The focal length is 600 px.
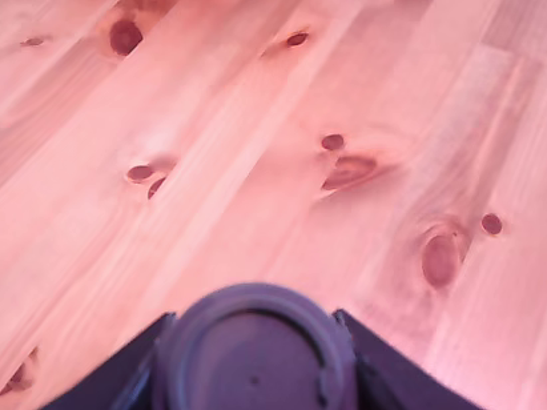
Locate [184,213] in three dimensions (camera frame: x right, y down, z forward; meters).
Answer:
(-0.055, 0.005, 0.367)

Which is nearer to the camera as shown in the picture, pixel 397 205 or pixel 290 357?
pixel 290 357

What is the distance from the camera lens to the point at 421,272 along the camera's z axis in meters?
0.34

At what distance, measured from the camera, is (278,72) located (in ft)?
1.43

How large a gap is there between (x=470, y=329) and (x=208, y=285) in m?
0.14

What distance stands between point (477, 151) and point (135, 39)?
263 mm

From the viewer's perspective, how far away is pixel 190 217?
0.36m

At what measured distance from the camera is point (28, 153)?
39.6cm

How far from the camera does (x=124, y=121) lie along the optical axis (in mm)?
411

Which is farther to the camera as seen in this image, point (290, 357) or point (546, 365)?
point (546, 365)

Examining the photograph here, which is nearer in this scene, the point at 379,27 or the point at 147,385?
the point at 147,385

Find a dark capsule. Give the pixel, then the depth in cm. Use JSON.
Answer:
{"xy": [254, 390], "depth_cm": 9.4}

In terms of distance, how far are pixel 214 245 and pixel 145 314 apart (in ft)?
0.19

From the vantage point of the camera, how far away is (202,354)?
3.78 inches

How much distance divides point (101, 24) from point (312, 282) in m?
0.28

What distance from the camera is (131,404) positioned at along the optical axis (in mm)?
90

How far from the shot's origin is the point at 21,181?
38.2cm

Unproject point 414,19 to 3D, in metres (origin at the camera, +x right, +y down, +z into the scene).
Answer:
(0.106, -0.141, 0.463)
